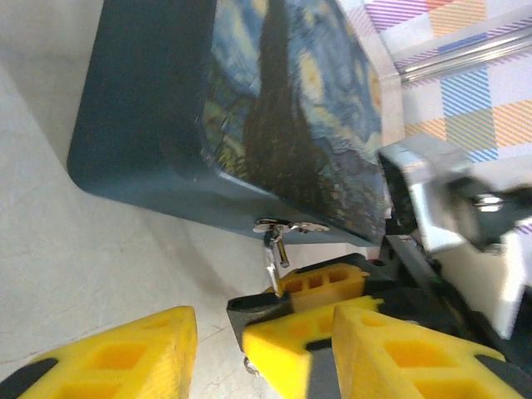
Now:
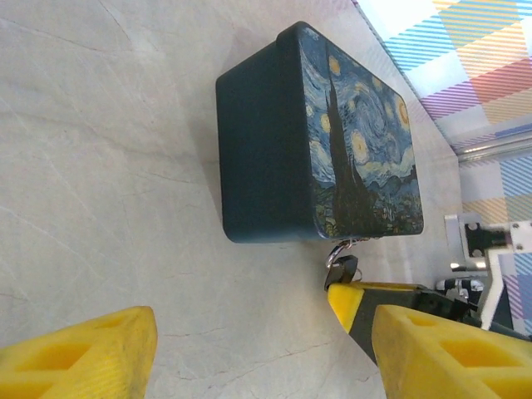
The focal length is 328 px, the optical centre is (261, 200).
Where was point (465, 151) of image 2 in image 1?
[408, 70]
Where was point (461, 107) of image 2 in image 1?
[407, 16]
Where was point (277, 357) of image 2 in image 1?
[202, 340]
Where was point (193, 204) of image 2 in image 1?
[16, 133]
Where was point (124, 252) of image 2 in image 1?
out of view
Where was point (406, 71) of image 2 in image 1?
out of view
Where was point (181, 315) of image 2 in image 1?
[15, 325]
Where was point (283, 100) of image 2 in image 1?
out of view
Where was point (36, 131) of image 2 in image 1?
out of view
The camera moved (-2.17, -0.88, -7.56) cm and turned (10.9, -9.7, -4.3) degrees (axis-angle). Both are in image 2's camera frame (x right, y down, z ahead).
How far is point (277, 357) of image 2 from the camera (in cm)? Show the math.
Match in image 1: (202, 340)
Lens distortion: small
Corrected for the turn = (202, 340) rotated by (-10.9, 9.7, 4.3) degrees = (241, 414)
Disparity in y = 414 - 357 = 57 px
Pixels from centre = 414 - 200 = 214 px
Depth = (focal length * move down - pixels from centre * move ahead) / disparity = (328 * (-0.88) - 214 * (-7.56)) / 57 = (-288.64 - (-1617.84)) / 57 = 1329.2 / 57 = 23.3 cm
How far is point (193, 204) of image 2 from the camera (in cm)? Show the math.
Match in image 1: (16, 133)
Lens distortion: small
Corrected for the turn = (16, 133) rotated by (-10.9, 9.7, 4.3) degrees = (100, 186)
Disparity in x = 100 - 193 = -93 px
Pixels from centre = 100 - 261 = -161 px
Depth = (focal length * move right - pixels from centre * move ahead) / disparity = (328 * (-2.17) - (-161) * (-7.56)) / (-93) = (-711.76 - 1217.16) / (-93) = -1928.92 / (-93) = 20.7 cm
